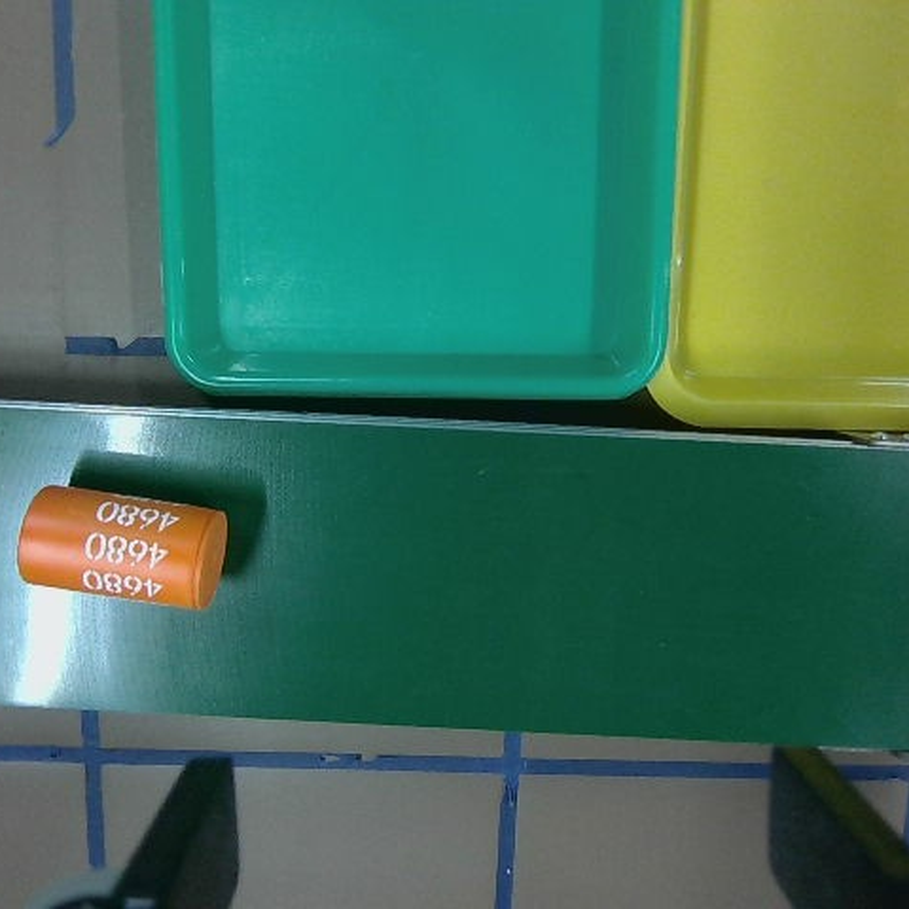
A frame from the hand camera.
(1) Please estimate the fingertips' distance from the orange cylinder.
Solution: 28.4 cm
